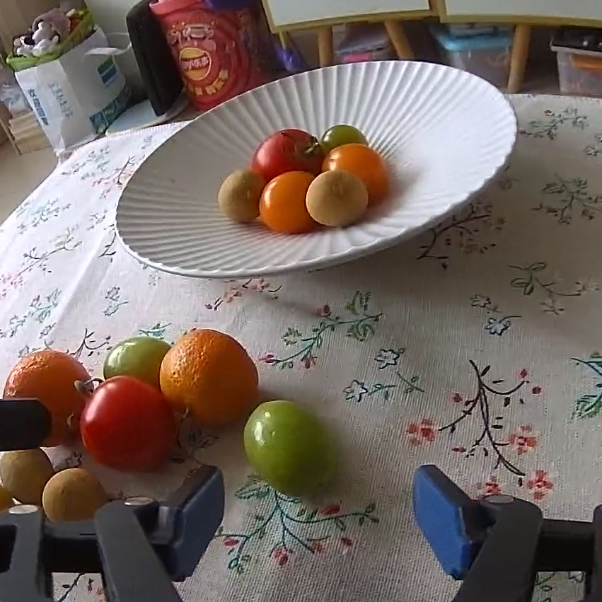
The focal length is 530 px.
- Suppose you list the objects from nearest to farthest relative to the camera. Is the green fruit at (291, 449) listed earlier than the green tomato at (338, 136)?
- Yes.
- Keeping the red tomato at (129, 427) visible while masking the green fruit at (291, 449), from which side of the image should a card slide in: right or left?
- Right.
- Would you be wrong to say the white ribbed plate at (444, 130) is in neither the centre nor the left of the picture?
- No.
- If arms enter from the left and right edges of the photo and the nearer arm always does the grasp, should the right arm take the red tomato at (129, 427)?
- No.
